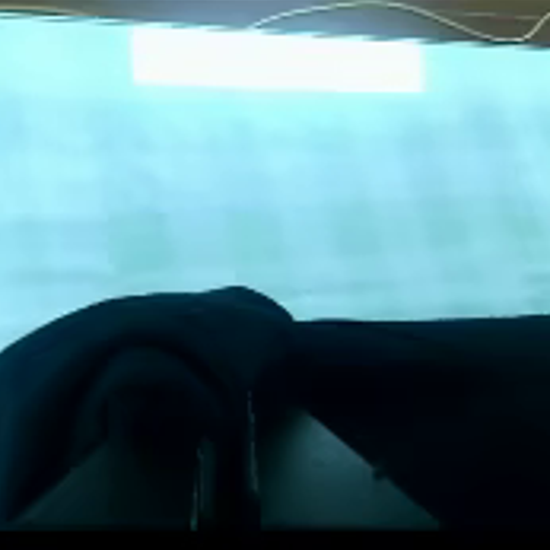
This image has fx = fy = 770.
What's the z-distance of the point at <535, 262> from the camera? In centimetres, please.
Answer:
58.7 cm.
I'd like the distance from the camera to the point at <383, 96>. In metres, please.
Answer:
0.580 m.
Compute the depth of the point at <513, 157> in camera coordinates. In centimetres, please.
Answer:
61.7 cm.
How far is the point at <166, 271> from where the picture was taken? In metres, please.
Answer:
0.457 m.
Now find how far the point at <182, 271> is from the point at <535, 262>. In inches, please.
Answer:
11.1 in.
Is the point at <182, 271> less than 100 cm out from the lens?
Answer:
Yes.
